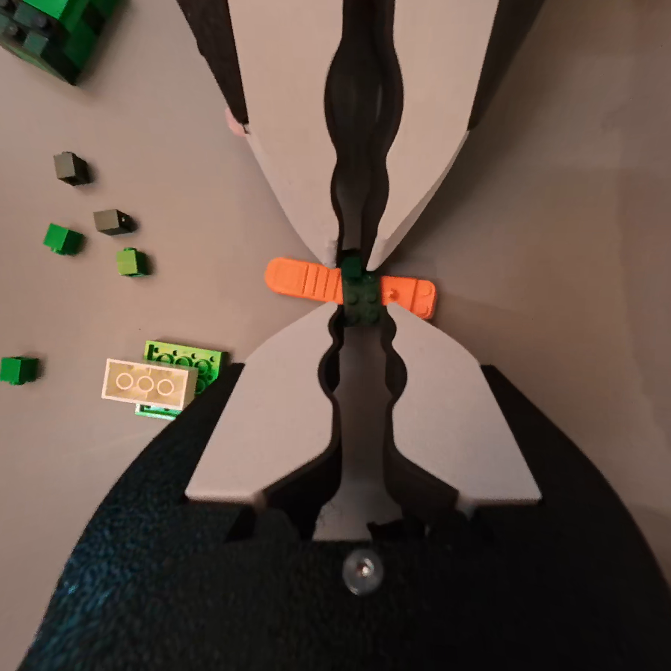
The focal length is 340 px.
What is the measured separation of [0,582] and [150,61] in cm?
23.9

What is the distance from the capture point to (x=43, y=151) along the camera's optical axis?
0.524 feet

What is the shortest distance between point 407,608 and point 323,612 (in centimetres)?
1.1

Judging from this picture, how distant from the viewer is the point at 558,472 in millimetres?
65

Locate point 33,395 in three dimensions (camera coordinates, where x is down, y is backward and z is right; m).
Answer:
(0.026, -0.163, -0.132)

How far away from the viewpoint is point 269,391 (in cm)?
8.8

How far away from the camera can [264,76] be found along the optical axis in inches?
3.44

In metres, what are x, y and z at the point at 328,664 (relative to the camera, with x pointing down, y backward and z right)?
(0.039, -0.042, -0.001)

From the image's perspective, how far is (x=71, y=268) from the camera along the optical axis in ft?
0.527

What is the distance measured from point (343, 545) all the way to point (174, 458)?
0.129 ft

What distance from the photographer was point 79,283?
161 millimetres

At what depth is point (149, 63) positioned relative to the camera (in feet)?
0.512

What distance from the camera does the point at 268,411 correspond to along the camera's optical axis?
82 mm

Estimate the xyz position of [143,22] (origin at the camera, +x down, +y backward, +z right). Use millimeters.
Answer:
(-136, -156, -83)

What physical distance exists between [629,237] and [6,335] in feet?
0.920

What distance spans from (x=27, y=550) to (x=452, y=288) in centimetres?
22.2

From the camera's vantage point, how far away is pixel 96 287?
6.30 inches
